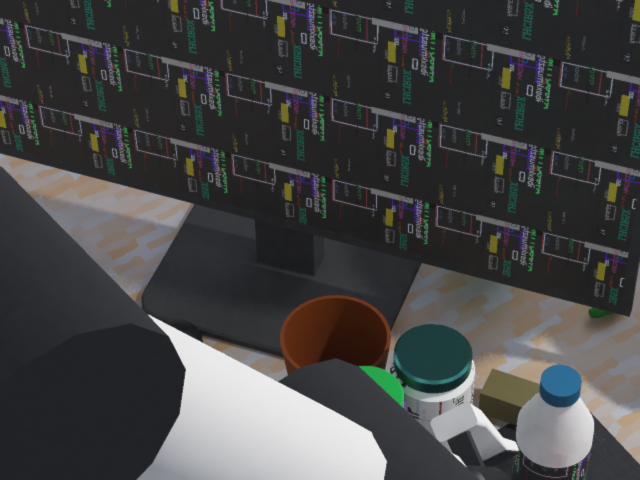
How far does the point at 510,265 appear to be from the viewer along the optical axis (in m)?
1.497

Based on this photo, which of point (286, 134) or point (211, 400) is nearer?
point (211, 400)

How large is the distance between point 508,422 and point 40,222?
883 millimetres

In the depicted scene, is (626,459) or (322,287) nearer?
(626,459)

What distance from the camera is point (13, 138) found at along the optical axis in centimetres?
161.4

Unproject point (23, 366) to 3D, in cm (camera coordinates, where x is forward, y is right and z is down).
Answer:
(61.1, -10.0, 4.3)

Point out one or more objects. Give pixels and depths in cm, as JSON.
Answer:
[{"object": "monitor", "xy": [344, 143], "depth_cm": 146.6}]

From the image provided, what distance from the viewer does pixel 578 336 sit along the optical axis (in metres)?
1.574

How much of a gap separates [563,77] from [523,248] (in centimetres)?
19.1

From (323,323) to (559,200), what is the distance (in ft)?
0.708

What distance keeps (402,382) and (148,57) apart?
0.341 m

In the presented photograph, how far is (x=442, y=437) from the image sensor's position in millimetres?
1068

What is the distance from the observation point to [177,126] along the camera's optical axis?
1.524m

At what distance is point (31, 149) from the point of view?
1.615 meters

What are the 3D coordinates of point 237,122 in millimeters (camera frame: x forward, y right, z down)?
(1494, -68, -97)

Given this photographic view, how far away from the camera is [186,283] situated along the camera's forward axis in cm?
161.1

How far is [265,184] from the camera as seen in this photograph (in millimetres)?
1536

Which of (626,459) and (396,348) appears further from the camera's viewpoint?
(626,459)
